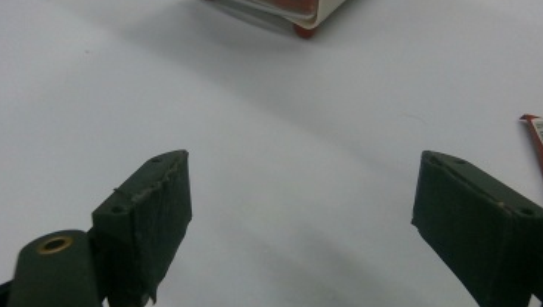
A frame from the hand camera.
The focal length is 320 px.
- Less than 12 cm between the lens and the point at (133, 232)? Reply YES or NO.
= YES
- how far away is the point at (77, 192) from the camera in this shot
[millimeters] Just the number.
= 151
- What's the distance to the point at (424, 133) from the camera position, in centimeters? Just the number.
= 17.0
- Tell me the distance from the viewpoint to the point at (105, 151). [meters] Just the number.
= 0.165
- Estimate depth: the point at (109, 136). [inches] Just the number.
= 6.7
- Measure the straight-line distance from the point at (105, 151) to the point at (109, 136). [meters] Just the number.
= 0.010
